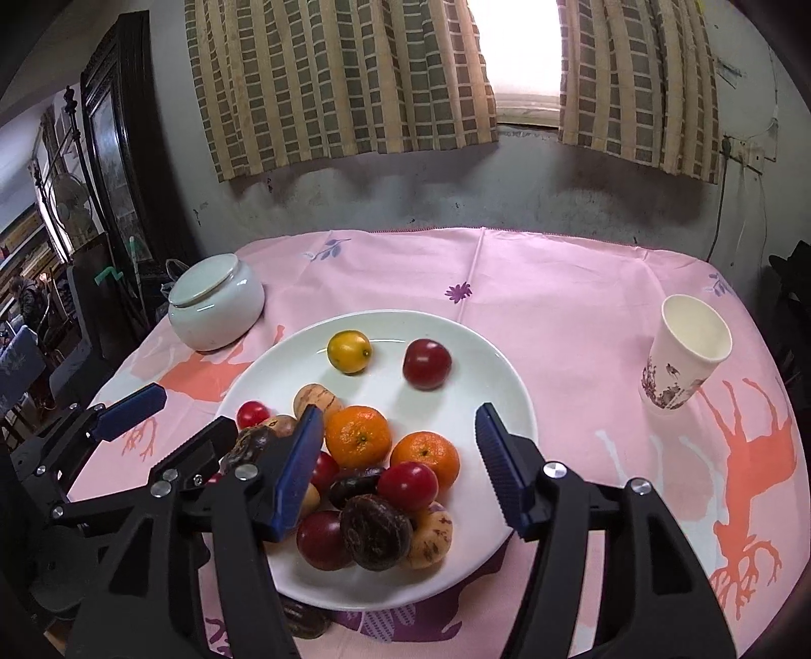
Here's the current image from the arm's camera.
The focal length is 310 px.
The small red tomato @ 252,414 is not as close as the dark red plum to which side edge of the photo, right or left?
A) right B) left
A) right
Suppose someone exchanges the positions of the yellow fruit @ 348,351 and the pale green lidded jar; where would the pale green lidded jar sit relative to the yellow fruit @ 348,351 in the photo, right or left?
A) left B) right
B) right
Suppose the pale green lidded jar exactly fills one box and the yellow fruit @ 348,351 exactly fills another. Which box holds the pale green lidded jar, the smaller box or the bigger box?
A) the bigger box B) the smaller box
A) the bigger box
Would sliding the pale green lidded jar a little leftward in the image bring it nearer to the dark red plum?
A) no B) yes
A) no
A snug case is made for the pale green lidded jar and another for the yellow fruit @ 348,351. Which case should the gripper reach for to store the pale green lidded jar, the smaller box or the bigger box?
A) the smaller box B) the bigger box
B) the bigger box
